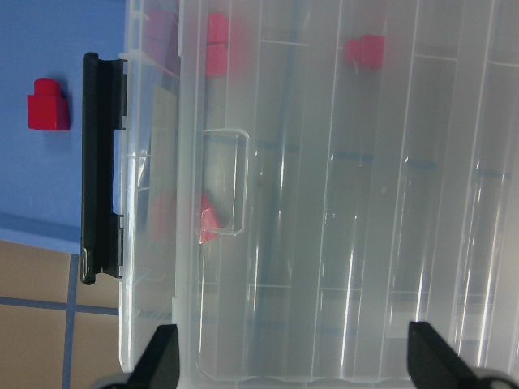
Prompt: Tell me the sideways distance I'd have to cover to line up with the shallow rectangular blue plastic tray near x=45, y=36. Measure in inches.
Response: 10.4 to the left

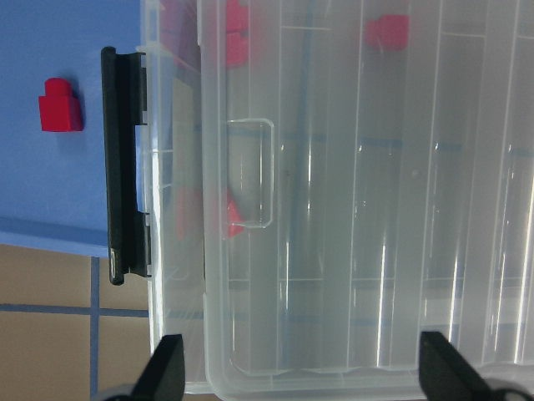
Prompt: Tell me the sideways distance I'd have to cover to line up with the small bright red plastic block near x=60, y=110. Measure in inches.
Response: 9.4 to the left

